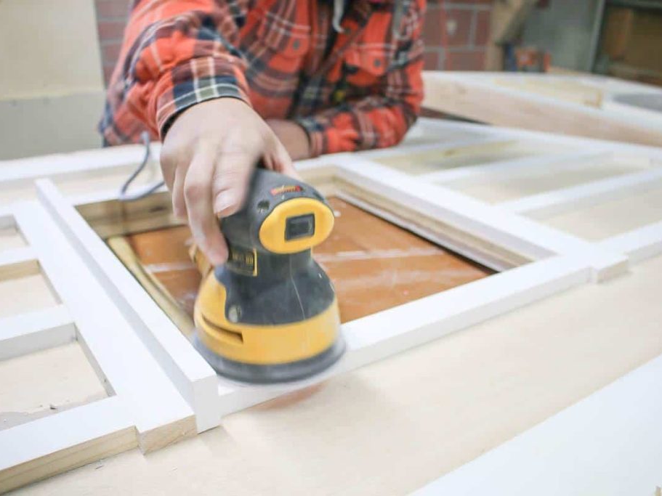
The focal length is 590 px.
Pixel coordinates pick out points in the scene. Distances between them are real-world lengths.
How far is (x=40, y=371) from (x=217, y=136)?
0.85 feet

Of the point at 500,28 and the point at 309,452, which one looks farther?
the point at 500,28

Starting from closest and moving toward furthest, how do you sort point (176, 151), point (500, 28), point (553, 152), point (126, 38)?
point (176, 151) → point (126, 38) → point (553, 152) → point (500, 28)

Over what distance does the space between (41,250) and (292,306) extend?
39cm

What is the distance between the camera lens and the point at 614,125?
1.42m

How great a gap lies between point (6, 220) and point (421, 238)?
586mm

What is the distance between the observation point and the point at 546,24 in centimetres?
307

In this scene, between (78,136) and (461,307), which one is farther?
(78,136)

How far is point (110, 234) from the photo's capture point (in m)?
0.88

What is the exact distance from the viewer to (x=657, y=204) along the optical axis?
1.00 metres

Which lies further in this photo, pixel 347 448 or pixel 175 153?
pixel 175 153

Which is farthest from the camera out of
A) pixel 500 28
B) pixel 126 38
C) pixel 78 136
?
pixel 500 28

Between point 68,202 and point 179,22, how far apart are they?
11.9 inches

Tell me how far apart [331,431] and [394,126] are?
3.08 ft

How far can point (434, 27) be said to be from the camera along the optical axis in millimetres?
2811

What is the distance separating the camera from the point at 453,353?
1.84 ft

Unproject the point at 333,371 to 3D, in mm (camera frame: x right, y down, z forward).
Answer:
(2, 109, 525)

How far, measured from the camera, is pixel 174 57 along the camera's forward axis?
31.6 inches

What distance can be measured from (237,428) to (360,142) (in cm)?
86

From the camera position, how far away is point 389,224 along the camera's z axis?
3.13 feet

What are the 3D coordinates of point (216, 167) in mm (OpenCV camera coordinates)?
(-100, -71, 523)

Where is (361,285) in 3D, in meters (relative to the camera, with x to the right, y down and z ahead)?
(0.04, 0.05, 0.74)

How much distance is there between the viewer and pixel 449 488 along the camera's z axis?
1.29ft
